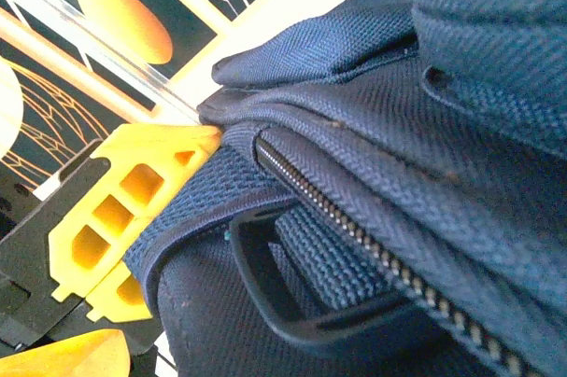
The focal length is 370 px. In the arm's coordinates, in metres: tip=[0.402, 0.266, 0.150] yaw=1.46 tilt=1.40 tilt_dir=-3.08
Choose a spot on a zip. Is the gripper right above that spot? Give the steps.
Zip: pixel (361, 235)
Where the gripper would land: (275, 346)
Gap right in the image ≈ 0.041 m
Gap up in the image ≈ -0.004 m
Image right, in the arm's axes = (cos(yaw), sin(yaw)) = (cos(1.46), sin(1.46)) = (0.111, 0.994)
Image up, in the arm's axes = (-sin(yaw), cos(yaw)) = (-0.994, 0.111)
Move = gap right * image right + gap up * image up = 0.041 * (0.111, 0.994) + (-0.004) * (-0.994, 0.111) = (0.009, 0.040) m
New position = tip + move = (0.402, 0.266) + (0.009, 0.040) = (0.411, 0.306) m
Length of the move = sqrt(0.009^2 + 0.040^2) = 0.041 m
Lined up (within 0.02 m)? 0.041 >= 0.02, so no
